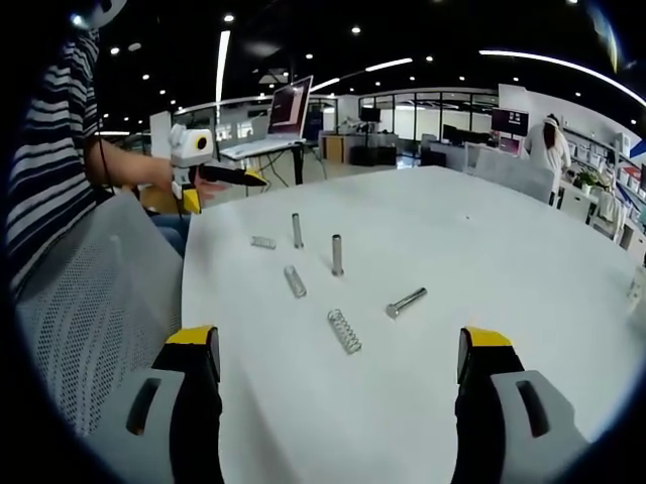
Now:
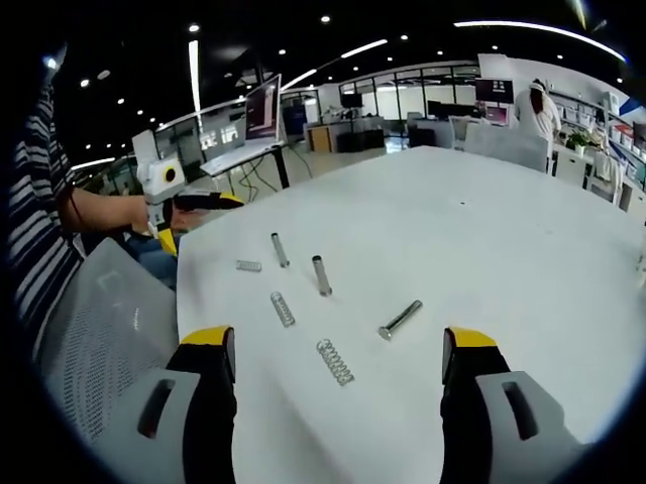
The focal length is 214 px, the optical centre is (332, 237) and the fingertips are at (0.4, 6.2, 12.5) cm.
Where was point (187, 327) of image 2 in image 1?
[193, 292]
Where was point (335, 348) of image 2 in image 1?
[345, 318]
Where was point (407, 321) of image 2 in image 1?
[413, 304]
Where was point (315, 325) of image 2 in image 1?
[326, 298]
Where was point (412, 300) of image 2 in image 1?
[418, 287]
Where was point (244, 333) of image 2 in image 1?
[254, 300]
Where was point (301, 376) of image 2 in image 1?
[309, 342]
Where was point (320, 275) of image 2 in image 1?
[336, 254]
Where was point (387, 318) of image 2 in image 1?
[394, 299]
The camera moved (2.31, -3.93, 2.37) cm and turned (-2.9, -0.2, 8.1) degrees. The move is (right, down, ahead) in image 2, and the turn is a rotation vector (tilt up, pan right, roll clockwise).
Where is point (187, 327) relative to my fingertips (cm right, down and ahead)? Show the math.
In image 1: (193, 292)
Lens distortion: too large to triangulate
Depth by eye ≈ 24.2 cm
Right of the camera ≈ -21.5 cm
Down from the camera ≈ 13.3 cm
From the fingertips = (right, down, depth) - fingertips = (-21.5, 13.3, 24.2) - (0.4, 6.2, 12.5) = (-21.9, 7.1, 11.7) cm
Between the fingers? no
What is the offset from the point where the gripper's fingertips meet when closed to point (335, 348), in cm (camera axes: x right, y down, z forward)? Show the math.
In image 1: (345, 318)
Lens distortion: too large to triangulate
Depth by eye ≈ 20.0 cm
Right of the camera ≈ 0.3 cm
Down from the camera ≈ 11.5 cm
From the fingertips = (right, down, depth) - fingertips = (0.3, 11.5, 20.0) - (0.4, 6.2, 12.5) = (-0.1, 5.3, 7.5) cm
Between the fingers? no
